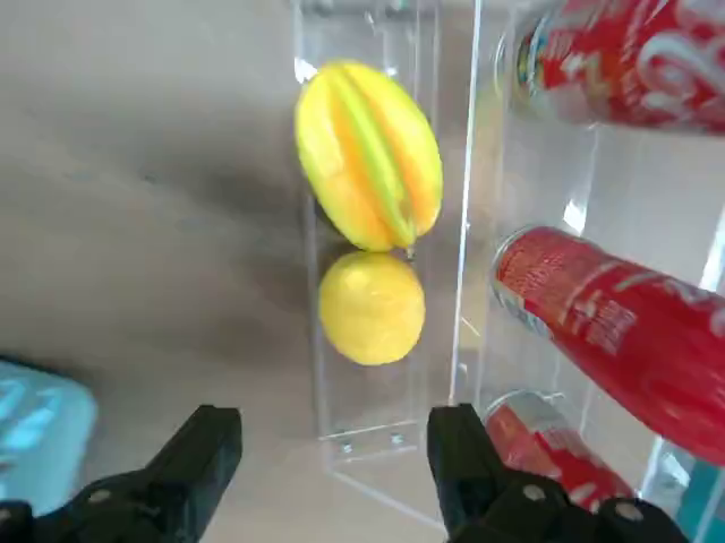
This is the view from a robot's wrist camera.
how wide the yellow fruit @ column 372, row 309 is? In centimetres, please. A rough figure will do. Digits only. 6
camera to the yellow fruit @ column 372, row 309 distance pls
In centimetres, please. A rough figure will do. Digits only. 25
